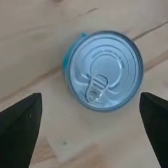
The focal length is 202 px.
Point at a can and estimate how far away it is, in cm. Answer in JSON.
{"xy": [103, 70], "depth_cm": 21.2}
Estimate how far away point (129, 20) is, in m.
0.250
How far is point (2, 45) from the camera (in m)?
0.214
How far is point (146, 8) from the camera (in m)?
0.255
